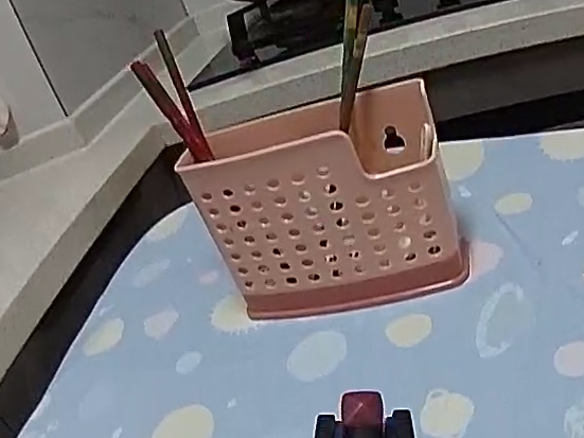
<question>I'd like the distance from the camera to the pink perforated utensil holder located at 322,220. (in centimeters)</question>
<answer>47.1 centimeters</answer>
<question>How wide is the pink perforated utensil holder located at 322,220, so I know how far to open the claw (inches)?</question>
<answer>7.1 inches</answer>
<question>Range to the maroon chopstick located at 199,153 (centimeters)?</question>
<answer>49.8 centimeters</answer>
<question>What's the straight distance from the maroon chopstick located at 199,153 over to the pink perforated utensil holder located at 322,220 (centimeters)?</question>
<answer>11.6 centimeters</answer>
